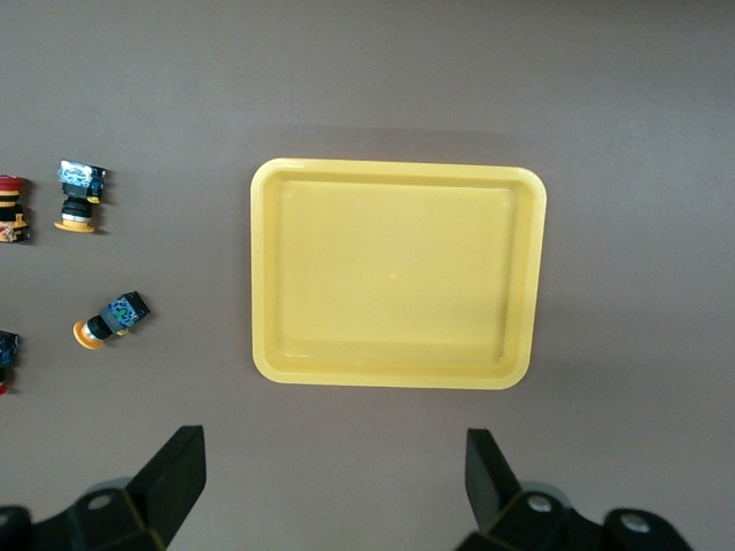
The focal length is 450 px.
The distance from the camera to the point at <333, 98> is five hundred four millimetres.
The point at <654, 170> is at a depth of five hundred nineteen millimetres.
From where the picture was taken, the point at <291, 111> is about five hundred six millimetres away.
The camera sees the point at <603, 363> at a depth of five hundred sixty-three millimetres.
